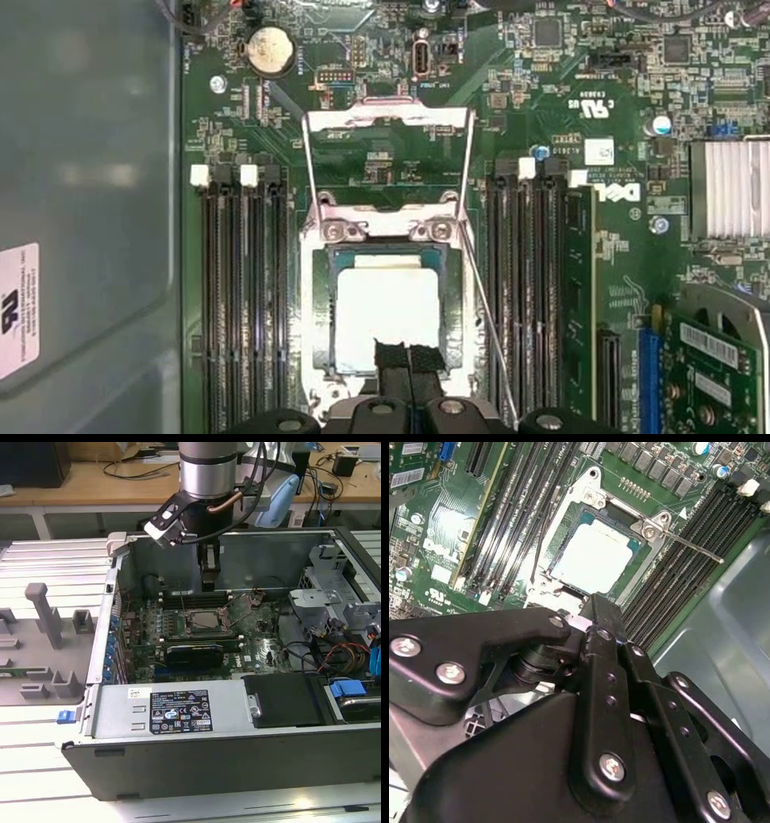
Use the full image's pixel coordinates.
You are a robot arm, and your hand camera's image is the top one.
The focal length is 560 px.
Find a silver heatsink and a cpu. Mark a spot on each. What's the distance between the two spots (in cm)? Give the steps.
Silver heatsink: at (750, 188), depth ≈ 24.1 cm
Cpu: at (386, 314), depth ≈ 23.8 cm
Gap across the image ≈ 16.8 cm
Depth gap = 24.1 - 23.8 = 0.3 cm
Distance = √(gap across the image² + depth gap²) = √(16.8² + 0.3²) = 16.8 cm
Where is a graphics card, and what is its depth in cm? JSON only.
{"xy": [735, 375], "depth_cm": 18.6}
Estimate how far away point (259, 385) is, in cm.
24.4
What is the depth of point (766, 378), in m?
0.18
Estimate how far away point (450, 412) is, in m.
0.11
